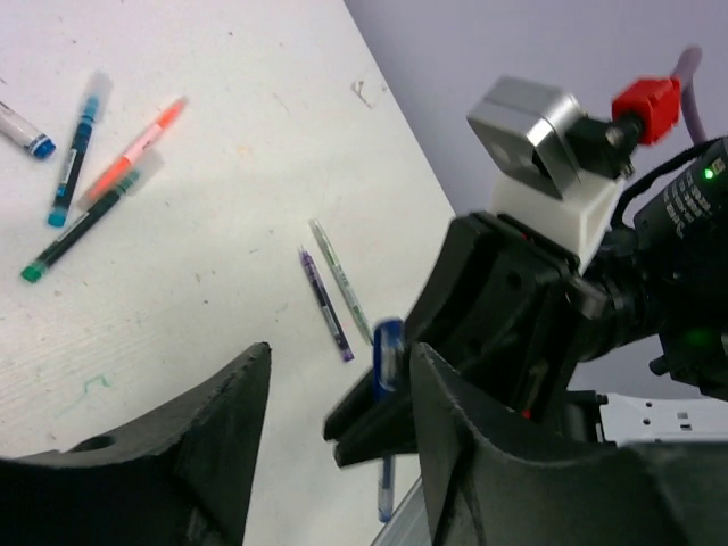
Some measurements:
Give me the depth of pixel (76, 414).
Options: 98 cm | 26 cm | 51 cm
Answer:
26 cm
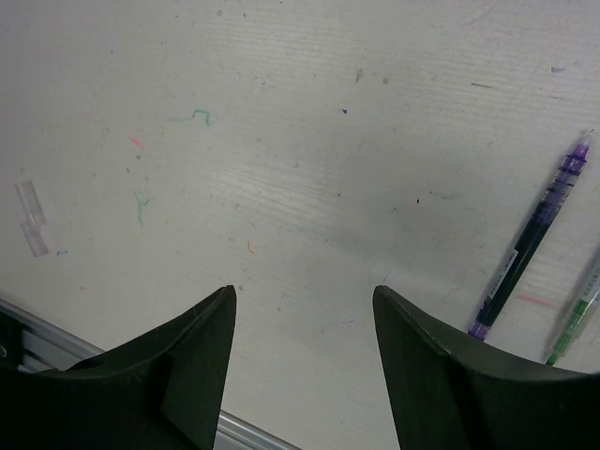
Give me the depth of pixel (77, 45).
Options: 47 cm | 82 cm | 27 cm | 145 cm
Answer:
27 cm
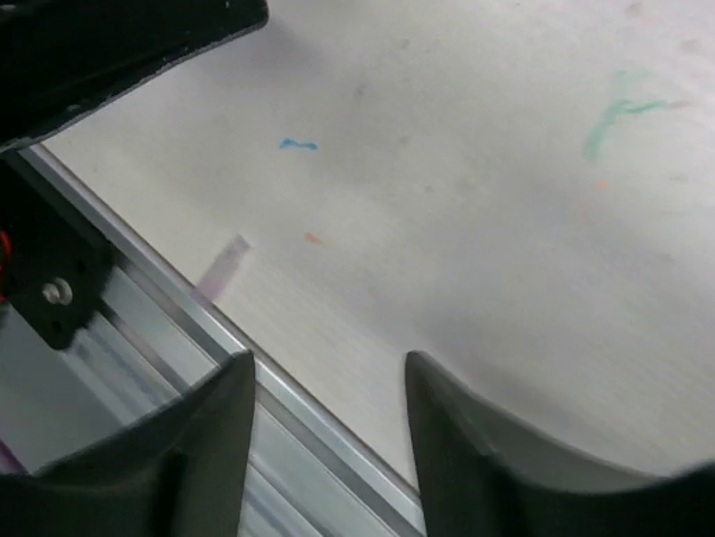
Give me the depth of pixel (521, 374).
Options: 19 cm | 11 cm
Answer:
19 cm
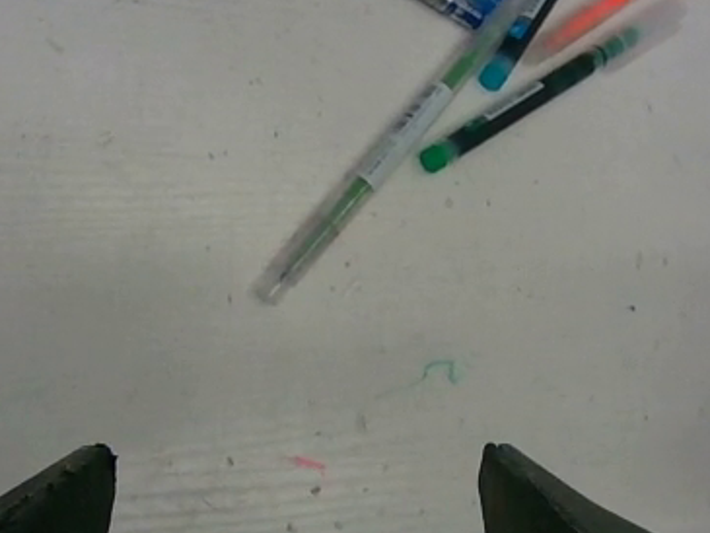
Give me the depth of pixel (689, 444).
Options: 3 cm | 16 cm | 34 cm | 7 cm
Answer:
34 cm
